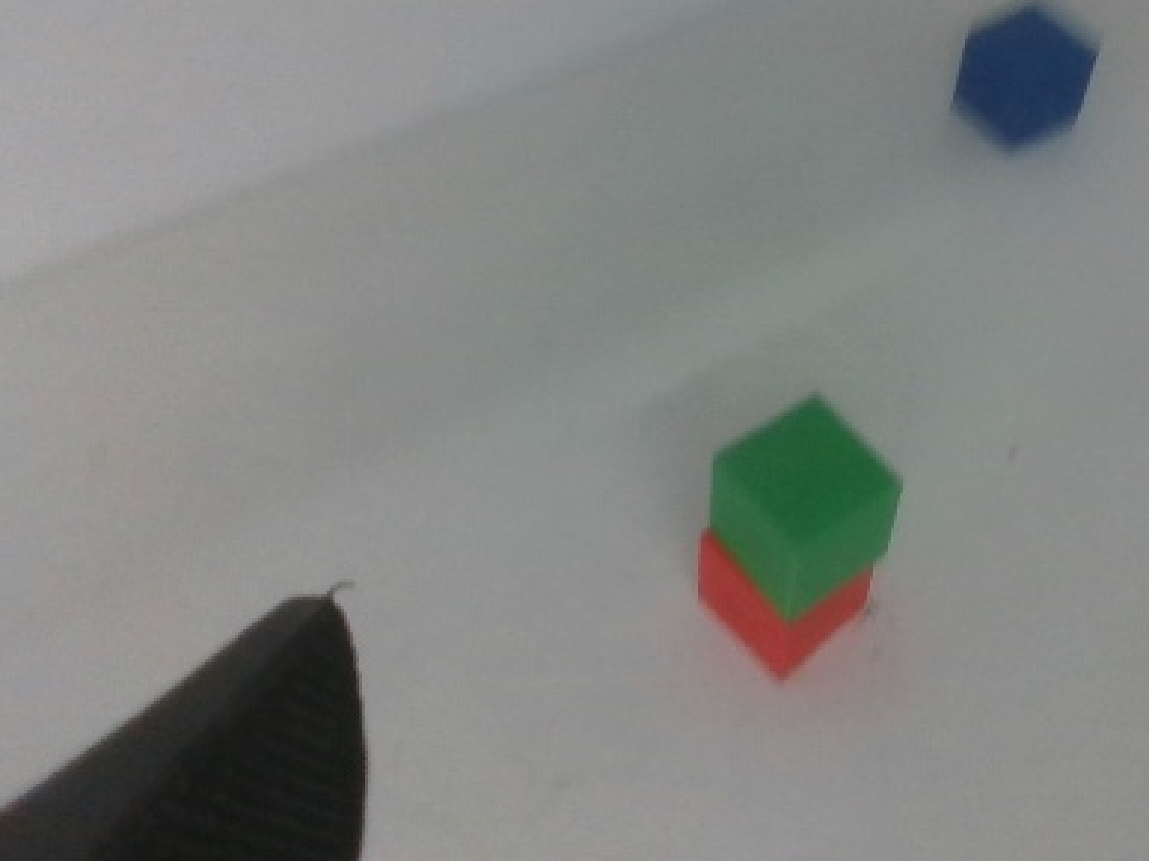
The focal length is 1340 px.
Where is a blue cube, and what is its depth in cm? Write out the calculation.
Location: (1028, 63)
Endpoints: (969, 40), (1075, 116)
Size in the image = sqrt((1075 - 969)**2 + (116 - 40)**2) = 130 px
Physical size ~ 7.1 cm
Depth = focal length * physical size / size in the image = 1340 * 7.1 / 130 = 73.2 cm
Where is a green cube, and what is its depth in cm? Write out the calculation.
Location: (803, 503)
Endpoints: (737, 556), (868, 450)
Size in the image = sqrt((868 - 737)**2 + (556 - 450)**2) = 169 px
Physical size ~ 6.2 cm
Depth = focal length * physical size / size in the image = 1340 * 6.2 / 169 = 49.2 cm
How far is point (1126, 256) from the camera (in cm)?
67.2
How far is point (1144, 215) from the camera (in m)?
0.69
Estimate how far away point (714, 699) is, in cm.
53.1
